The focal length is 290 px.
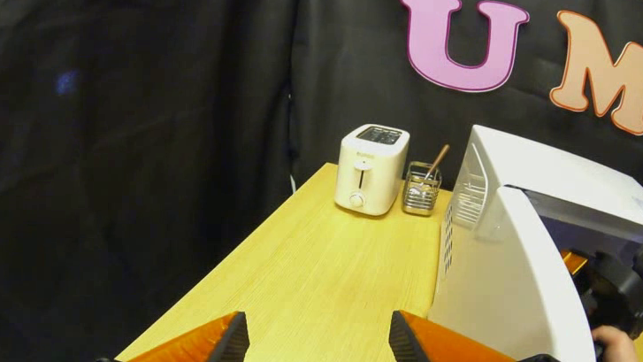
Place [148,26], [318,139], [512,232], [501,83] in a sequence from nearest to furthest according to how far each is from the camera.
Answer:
[512,232] < [148,26] < [501,83] < [318,139]

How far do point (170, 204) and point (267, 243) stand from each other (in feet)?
0.778

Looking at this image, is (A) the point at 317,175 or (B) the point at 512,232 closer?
(B) the point at 512,232

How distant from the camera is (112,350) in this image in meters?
0.383

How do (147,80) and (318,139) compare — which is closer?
(147,80)

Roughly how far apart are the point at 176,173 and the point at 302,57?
0.502 m

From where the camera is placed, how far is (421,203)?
0.580 meters

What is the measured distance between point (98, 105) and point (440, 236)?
0.650m

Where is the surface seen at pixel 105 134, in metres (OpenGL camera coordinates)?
(-0.344, 0.091, -0.351)

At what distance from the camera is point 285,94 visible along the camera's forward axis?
0.794 meters

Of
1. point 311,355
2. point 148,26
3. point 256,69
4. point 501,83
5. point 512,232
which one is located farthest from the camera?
point 256,69

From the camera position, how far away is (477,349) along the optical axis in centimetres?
8.6

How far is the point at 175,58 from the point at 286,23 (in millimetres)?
369

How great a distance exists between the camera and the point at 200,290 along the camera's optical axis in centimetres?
34.4

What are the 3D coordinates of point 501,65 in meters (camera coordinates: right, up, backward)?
(0.435, 0.327, -0.532)

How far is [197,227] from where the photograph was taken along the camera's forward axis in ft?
1.982

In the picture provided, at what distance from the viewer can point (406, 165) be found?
2.490ft

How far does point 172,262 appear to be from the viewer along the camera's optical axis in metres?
0.543

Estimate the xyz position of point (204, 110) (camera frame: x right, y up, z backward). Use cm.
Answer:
(-24.8, 17.4, -55.1)

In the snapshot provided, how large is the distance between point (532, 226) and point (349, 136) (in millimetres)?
425

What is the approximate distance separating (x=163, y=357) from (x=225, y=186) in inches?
25.86

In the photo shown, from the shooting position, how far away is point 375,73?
27.83 inches

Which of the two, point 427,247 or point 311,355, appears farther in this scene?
point 427,247
